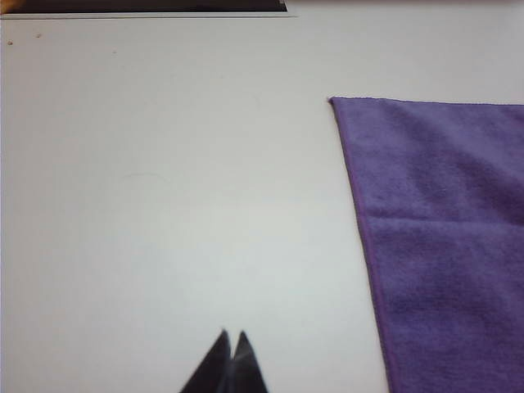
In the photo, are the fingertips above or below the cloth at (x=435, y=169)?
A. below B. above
A. below

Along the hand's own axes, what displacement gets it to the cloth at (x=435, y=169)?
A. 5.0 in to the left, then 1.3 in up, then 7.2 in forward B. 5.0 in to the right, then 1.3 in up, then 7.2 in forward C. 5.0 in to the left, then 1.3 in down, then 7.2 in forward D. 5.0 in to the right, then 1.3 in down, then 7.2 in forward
D. 5.0 in to the right, then 1.3 in down, then 7.2 in forward

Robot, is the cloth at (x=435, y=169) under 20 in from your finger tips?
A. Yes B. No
A. Yes

